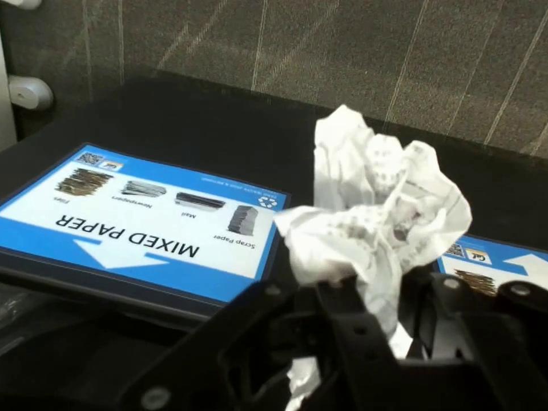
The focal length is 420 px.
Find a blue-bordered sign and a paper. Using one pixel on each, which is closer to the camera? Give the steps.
Blue-bordered sign: at (162, 224), depth ~ 45.8 cm
Paper: at (340, 229), depth ~ 14.0 cm
Comparison: 14.0 < 45.8
Closer: paper
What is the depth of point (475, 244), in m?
0.549
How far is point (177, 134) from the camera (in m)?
0.674
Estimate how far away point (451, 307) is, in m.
0.109
